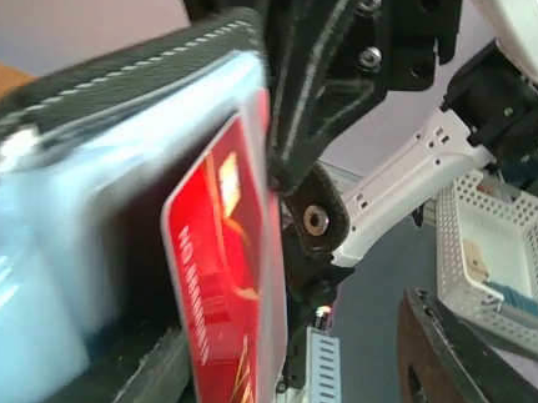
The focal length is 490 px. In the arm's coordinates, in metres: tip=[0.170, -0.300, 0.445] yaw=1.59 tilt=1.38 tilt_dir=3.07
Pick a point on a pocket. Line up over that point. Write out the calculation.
Pocket: at (222, 283)
Going straight down, the gripper lands at: (263, 361)
Offset right in the picture ≈ -0.018 m
Offset up in the picture ≈ -0.002 m
Picture right, in the arm's axes = (cos(yaw), sin(yaw)) = (cos(1.59), sin(1.59)) = (-0.019, 1.000)
Picture up, in the arm's axes = (-sin(yaw), cos(yaw)) = (-1.000, -0.019)
Move = offset right · picture right + offset up · picture up = -0.018 · (-0.019, 1.000) + (-0.002) · (-1.000, -0.019) = (0.002, -0.018) m
Target = tip + move = (0.170, -0.300) + (0.002, -0.018) = (0.172, -0.318) m
Distance to move = √(0.002² + (-0.018)²) = 0.018 m
Lined up to begin with (within 0.02 m)? 0.018 < 0.02, so yes
